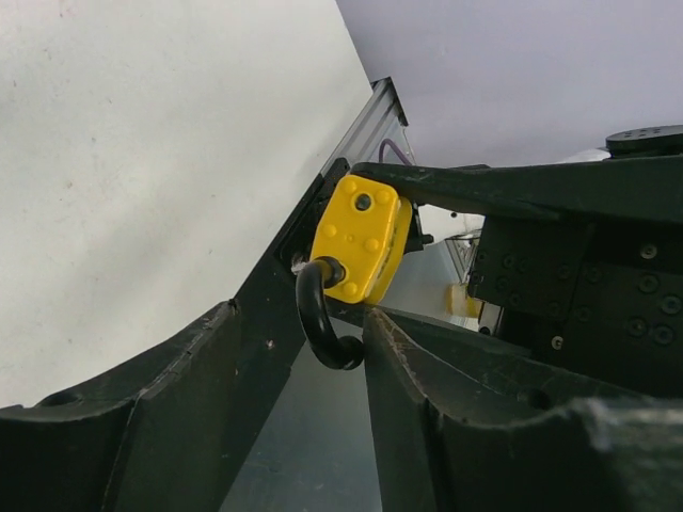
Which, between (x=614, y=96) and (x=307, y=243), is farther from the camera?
(x=614, y=96)

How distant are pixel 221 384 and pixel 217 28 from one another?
0.457 metres

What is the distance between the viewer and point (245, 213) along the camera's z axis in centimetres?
50.8

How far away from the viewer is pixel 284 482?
55.0cm

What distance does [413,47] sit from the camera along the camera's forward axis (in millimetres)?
721

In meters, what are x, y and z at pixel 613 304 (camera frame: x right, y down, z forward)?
(0.094, 0.017, 0.164)

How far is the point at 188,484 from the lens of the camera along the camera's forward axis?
0.094 metres

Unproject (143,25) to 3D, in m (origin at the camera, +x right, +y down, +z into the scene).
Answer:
(-0.179, -0.208, 0.406)

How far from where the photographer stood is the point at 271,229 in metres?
0.543

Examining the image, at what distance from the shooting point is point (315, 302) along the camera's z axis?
0.142 m

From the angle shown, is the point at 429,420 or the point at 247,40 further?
the point at 247,40

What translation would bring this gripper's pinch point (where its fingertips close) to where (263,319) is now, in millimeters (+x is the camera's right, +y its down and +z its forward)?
(-77, 54, 375)

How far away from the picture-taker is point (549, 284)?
183 millimetres

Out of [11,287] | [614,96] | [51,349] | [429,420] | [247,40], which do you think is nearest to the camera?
[429,420]

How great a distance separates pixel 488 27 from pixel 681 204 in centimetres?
61.1

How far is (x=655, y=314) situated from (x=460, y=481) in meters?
0.132

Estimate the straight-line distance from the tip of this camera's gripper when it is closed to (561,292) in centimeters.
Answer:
10.1

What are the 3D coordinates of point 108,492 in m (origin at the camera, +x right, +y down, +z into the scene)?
(-0.032, 0.032, 0.060)

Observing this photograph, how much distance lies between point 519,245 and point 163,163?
0.339 m

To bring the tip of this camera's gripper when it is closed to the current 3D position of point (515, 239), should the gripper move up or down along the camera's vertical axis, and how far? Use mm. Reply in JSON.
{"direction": "up", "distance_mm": 26}

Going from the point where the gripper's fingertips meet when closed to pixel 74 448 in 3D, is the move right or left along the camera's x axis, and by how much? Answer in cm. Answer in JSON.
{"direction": "left", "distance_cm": 1.7}

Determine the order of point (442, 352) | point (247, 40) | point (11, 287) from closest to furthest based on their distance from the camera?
1. point (442, 352)
2. point (11, 287)
3. point (247, 40)

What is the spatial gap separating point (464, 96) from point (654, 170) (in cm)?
64.9

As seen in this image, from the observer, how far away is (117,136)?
38.4 cm

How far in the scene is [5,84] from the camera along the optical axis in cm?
31.4

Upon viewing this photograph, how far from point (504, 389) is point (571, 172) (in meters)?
0.076
